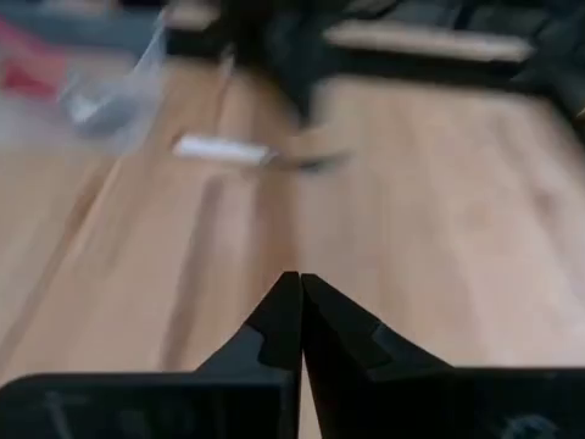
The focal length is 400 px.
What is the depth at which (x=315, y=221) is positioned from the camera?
337 millimetres

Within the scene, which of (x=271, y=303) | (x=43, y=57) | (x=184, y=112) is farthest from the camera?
(x=43, y=57)

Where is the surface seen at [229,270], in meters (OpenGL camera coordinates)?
(-0.047, -0.038, -0.291)

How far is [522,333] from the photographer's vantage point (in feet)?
0.946

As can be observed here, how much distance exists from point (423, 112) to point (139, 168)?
13.04 inches

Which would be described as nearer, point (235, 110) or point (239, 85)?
point (235, 110)

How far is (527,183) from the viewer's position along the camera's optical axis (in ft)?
1.343

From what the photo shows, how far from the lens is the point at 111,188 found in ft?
1.086

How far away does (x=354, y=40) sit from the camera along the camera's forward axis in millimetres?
571

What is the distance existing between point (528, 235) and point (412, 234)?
10.6 cm

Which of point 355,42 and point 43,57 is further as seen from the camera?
point 355,42

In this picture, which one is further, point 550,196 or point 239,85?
point 239,85

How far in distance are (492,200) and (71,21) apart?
1.674 feet

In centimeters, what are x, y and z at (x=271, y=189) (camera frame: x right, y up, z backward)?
(-2.0, 2.7, -35.6)

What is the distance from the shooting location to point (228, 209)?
334mm

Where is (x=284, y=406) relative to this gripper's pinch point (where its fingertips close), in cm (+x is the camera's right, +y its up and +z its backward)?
(-0.4, 0.2, 7.4)

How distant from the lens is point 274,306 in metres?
0.081

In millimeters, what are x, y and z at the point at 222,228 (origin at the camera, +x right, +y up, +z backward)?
(-57, -7, -318)

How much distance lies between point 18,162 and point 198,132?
0.167 metres

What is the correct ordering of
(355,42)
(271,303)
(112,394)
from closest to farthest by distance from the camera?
1. (112,394)
2. (271,303)
3. (355,42)

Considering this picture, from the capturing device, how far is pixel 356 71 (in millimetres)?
522

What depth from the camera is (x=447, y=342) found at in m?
0.276

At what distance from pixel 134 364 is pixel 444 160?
34.7 cm

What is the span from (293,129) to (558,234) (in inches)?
10.50

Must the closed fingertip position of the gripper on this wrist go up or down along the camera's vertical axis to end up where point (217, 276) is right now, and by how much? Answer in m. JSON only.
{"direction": "down", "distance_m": 0.023}

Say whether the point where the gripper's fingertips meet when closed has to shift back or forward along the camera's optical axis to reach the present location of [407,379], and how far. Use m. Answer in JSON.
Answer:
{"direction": "back", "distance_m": 0.064}

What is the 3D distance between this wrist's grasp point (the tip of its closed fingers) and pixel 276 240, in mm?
208
